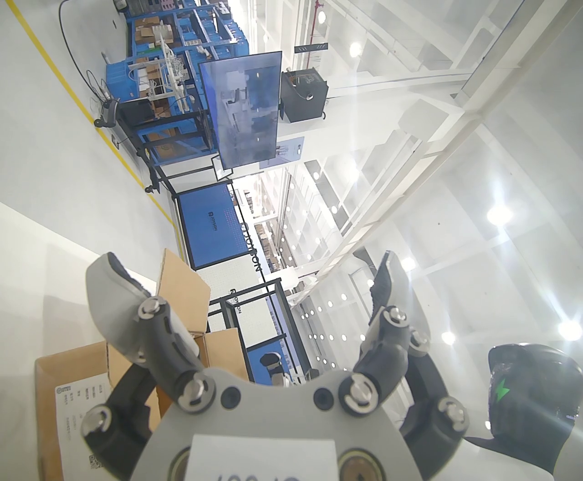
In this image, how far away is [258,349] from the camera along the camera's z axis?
3014 millimetres

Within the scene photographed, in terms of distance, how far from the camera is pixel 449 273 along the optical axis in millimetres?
4097

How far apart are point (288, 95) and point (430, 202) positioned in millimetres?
3312

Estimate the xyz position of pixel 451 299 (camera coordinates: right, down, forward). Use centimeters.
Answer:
(339.4, 107.2, 414.6)

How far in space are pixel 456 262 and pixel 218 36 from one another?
5.378 meters

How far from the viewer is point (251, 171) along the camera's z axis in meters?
3.836

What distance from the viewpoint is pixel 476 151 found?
11.024 feet

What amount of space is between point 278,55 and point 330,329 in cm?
612.3

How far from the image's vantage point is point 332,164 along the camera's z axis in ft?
15.708

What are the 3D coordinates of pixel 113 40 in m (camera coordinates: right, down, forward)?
(-2.079, -2.560, 2.467)

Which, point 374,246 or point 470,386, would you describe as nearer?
point 470,386

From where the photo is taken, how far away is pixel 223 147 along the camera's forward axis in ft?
9.149

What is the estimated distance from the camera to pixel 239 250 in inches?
139.01

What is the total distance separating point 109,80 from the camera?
215.9 centimetres

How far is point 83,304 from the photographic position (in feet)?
1.239

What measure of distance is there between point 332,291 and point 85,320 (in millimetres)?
6415

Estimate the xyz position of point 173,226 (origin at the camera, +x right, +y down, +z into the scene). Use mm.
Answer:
(-1639, -279, 3386)

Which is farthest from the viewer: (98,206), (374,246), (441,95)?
(374,246)

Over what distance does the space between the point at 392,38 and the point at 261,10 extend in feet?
7.468

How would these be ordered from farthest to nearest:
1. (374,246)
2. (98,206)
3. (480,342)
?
(374,246), (480,342), (98,206)

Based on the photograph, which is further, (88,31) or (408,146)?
(408,146)

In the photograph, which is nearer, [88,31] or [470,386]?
[88,31]

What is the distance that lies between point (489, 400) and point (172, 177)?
3857mm
